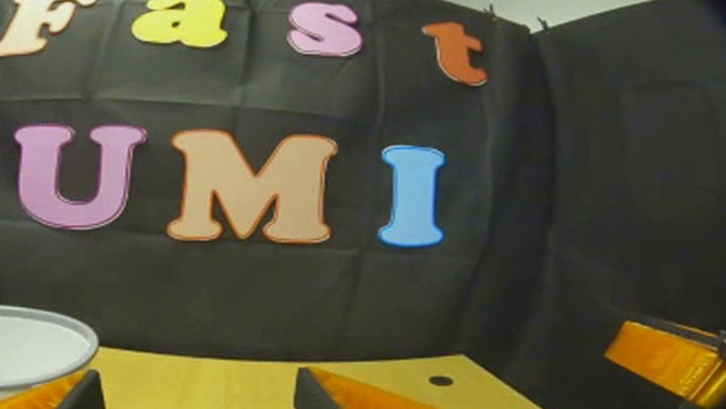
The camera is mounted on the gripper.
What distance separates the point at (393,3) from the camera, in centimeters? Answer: 92.0 centimeters
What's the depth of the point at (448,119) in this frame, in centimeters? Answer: 91.3 centimeters
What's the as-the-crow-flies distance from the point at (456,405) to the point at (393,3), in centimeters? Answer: 102.1 centimeters
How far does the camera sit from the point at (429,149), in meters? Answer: 0.898 meters
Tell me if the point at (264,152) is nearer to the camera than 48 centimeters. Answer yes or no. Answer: No
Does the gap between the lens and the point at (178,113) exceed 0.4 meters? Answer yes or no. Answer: Yes
